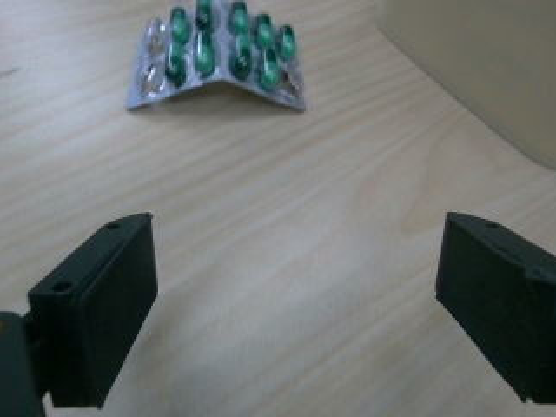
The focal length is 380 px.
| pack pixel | (x=216, y=54) |
